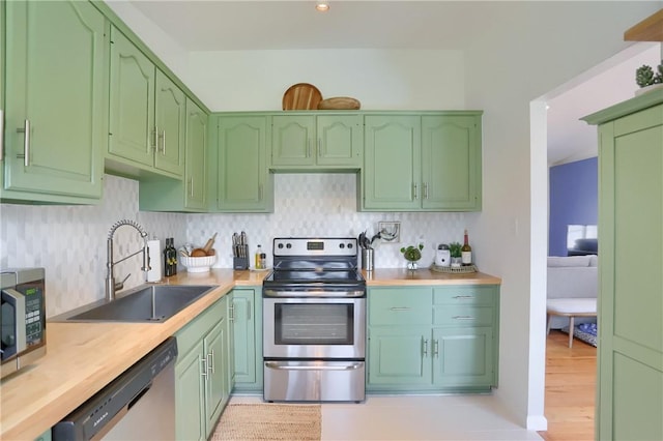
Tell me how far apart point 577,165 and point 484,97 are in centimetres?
504

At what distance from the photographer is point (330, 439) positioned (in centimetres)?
193

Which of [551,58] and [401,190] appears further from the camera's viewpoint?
[401,190]

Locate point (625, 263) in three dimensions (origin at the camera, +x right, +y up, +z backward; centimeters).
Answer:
(104, -15, -109)

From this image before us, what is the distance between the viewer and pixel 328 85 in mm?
2867

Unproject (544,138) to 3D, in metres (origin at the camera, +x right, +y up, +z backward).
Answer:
(1.38, 0.53, -2.00)

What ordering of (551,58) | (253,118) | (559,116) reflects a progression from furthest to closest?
1. (559,116)
2. (253,118)
3. (551,58)

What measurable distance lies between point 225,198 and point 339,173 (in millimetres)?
1053

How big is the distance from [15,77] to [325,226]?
88.4 inches

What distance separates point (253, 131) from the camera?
8.55ft

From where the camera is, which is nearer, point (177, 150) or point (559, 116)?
point (177, 150)

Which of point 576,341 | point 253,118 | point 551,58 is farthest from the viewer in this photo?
point 576,341

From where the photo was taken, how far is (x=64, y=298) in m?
1.51

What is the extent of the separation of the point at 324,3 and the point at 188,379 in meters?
2.46

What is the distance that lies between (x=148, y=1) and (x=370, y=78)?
180 centimetres

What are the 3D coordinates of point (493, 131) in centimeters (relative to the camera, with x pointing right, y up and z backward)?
(128, 70, -244)

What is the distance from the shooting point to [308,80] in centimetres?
286

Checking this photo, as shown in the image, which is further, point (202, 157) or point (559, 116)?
point (559, 116)

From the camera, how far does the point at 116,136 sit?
136 centimetres

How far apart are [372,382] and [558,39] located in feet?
8.33

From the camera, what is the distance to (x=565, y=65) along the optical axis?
67.7 inches

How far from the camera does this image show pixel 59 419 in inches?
29.8

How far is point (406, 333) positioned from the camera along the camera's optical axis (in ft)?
7.73
